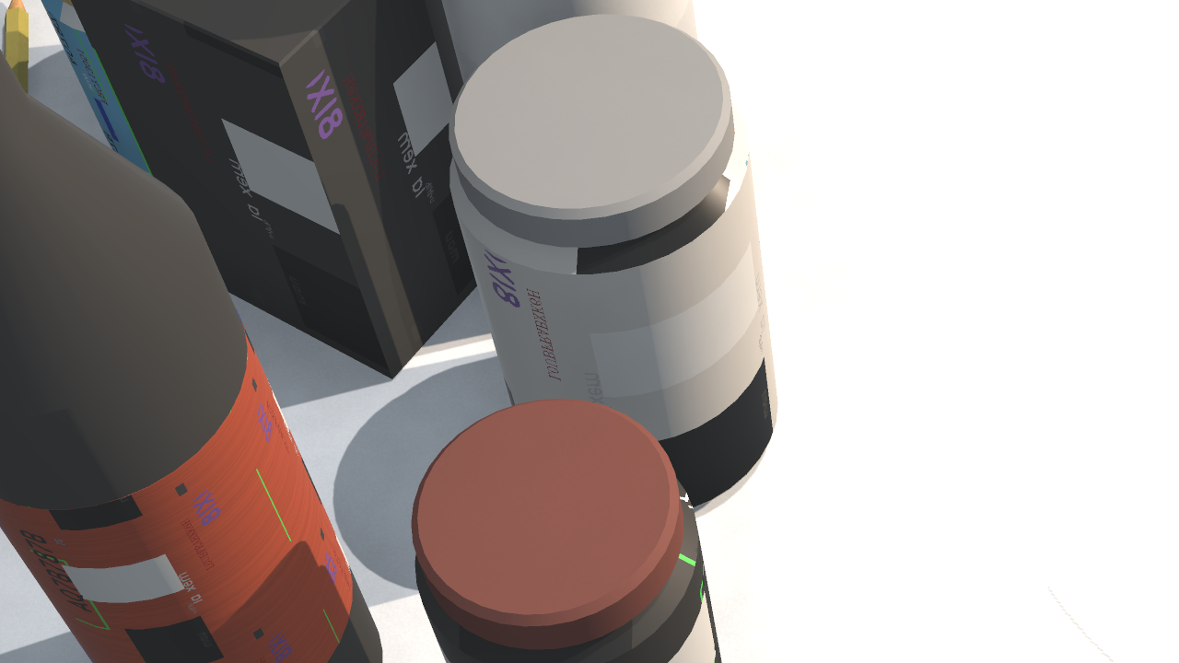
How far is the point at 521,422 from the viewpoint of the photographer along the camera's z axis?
1.639 ft

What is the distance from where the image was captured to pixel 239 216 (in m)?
0.648

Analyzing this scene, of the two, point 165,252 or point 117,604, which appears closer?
point 165,252

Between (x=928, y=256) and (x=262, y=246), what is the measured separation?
0.727 feet

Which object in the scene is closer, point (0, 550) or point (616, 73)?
point (616, 73)

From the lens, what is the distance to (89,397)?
0.436 meters

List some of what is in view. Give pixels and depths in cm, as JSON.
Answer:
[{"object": "jar", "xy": [560, 543], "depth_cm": 47.5}]

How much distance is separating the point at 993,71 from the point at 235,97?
284mm

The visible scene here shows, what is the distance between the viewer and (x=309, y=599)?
0.536 metres

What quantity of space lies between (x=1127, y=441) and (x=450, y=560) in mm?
241

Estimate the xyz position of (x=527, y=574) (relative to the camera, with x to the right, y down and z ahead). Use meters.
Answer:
(-0.015, 0.058, 0.471)

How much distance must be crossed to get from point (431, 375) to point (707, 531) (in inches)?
4.51

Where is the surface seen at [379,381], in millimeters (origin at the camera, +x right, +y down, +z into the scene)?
(-71, 17, 668)

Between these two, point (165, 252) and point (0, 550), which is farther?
point (0, 550)

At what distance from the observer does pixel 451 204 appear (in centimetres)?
65.4

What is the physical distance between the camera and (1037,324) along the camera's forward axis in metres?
0.644

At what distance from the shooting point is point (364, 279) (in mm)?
629

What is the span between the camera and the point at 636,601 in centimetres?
47.1
